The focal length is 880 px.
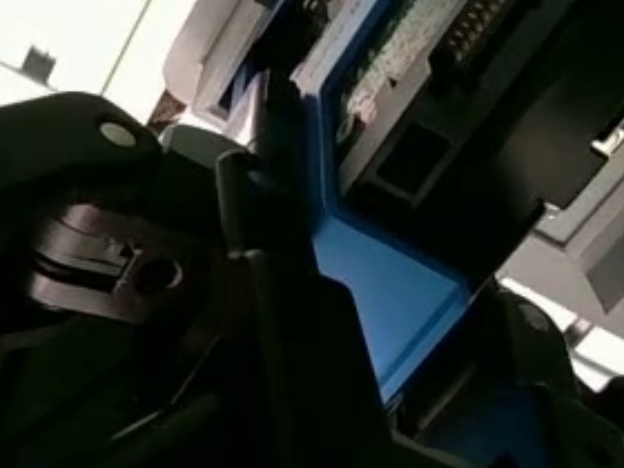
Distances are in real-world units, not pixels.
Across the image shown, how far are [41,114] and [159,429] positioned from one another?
4.5cm

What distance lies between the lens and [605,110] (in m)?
0.110

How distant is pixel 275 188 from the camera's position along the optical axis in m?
0.121

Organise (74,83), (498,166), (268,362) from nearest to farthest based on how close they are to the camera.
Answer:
(268,362), (498,166), (74,83)

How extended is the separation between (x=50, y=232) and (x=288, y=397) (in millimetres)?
40

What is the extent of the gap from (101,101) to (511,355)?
0.207ft

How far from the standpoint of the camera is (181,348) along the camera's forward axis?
106 millimetres

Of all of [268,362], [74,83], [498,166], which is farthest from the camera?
[74,83]

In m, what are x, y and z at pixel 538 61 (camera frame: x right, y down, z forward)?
(0.027, -0.021, 0.107)

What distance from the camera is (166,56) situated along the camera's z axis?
258mm

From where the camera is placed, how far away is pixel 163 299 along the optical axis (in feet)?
0.362

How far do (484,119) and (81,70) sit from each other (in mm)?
176

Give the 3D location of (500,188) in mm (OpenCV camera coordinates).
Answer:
(25, -6, 117)

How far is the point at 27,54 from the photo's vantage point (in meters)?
0.256

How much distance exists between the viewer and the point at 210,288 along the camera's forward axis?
0.103m

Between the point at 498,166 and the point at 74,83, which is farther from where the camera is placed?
the point at 74,83

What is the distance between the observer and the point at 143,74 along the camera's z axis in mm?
260

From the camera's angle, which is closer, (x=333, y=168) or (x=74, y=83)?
(x=333, y=168)

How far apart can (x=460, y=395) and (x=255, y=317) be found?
0.046m

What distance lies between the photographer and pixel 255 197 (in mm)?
117

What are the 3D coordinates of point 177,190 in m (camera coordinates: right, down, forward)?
(-0.018, -0.006, 0.118)

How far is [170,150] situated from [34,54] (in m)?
0.153
